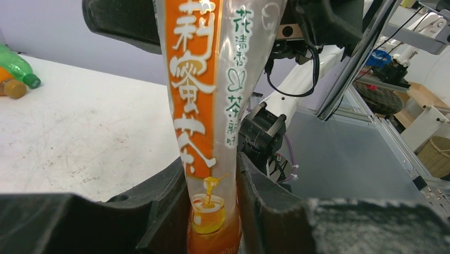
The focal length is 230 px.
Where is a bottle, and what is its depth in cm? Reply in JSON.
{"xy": [13, 63], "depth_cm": 55.6}
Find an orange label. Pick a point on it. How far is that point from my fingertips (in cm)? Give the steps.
Where the fingertips would meet: pixel (215, 155), depth ≈ 14.9 cm
Orange label: pixel (192, 16), depth ≈ 6.9 cm
Ahead = object depth − fingertip depth = 6.9 − 14.9 = -8.0 cm
Right of the fingertips ≈ -0.4 cm
Down from the fingertips ≈ -5.1 cm
Total distance = √(ahead² + right² + down²) = √((-8.0)² + (-0.4)² + (-5.1)²) = 9.5 cm
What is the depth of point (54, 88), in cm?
59.2
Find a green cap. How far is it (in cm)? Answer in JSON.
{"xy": [32, 80], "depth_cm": 56.1}
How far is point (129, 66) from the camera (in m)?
0.735
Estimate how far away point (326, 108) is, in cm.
74.3
